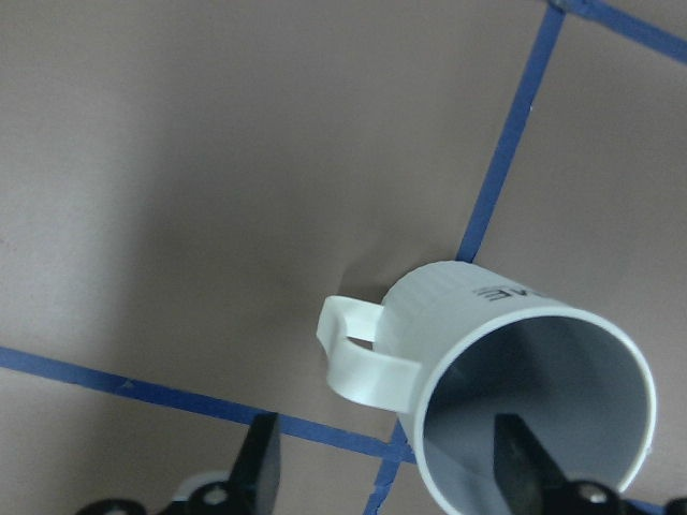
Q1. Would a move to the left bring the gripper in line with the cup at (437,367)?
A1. no

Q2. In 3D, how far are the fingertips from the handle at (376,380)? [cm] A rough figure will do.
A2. 2 cm

